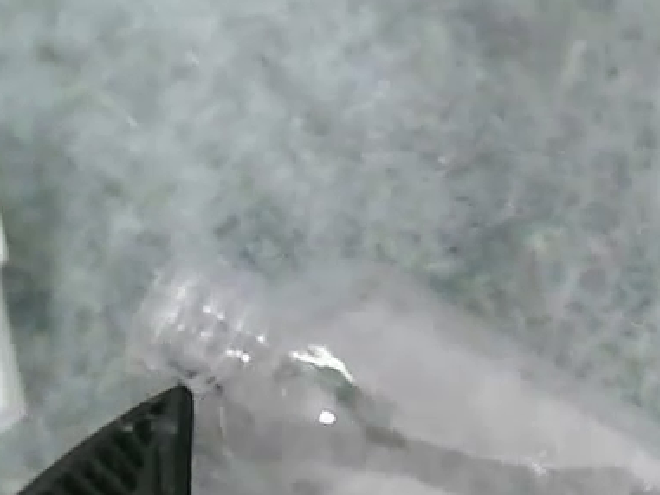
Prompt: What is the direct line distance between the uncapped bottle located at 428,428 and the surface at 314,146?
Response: 5.8 cm.

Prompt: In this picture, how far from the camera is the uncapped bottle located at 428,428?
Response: 14.9 cm.

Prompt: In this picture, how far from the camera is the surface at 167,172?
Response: 13.4 cm.

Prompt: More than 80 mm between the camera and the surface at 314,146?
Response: Yes.

